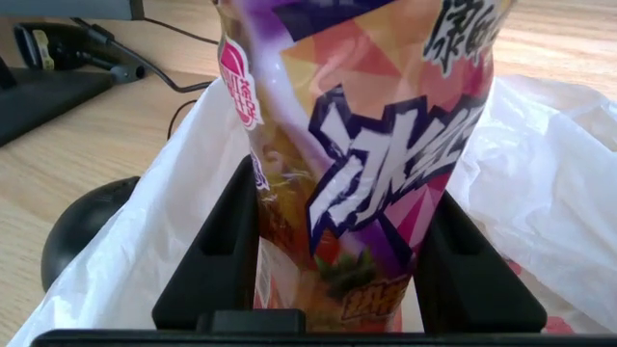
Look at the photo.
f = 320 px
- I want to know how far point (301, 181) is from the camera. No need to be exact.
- about 0.07 metres
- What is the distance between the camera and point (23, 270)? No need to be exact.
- about 0.19 metres
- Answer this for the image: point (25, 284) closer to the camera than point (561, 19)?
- yes
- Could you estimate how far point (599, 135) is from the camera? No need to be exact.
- about 0.18 metres
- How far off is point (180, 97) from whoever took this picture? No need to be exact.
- about 0.39 metres
